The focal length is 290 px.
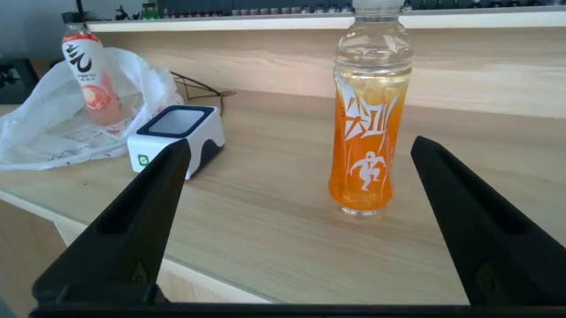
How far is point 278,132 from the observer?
1.697 ft

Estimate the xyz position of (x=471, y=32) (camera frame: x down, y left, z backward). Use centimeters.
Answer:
(-21.9, -33.1, -49.7)

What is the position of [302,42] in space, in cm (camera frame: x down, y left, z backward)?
(-25.4, -4.5, -63.2)

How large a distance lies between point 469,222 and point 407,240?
8.47 inches

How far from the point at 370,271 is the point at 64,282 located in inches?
9.53

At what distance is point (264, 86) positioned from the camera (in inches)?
28.82

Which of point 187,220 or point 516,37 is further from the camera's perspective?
point 516,37

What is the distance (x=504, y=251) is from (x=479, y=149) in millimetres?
410

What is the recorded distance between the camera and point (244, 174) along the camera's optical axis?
0.41m

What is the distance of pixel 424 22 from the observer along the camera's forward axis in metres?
0.43

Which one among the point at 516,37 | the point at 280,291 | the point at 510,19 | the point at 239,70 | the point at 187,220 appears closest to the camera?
the point at 280,291

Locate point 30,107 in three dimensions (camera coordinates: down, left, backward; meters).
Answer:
(-0.095, 0.464, -0.531)

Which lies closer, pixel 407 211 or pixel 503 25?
pixel 407 211

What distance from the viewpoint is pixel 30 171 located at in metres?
0.45

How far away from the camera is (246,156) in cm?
44.9

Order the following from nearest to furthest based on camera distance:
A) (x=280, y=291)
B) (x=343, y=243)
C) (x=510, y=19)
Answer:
(x=280, y=291) → (x=343, y=243) → (x=510, y=19)

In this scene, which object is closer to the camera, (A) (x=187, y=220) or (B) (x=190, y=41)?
(A) (x=187, y=220)

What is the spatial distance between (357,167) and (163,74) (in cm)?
47.9

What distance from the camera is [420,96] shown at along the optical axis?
578 mm

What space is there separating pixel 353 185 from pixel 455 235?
19.5cm

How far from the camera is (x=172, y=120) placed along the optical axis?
17.06 inches

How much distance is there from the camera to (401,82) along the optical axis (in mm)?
236

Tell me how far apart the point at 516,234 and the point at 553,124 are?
54.9 centimetres
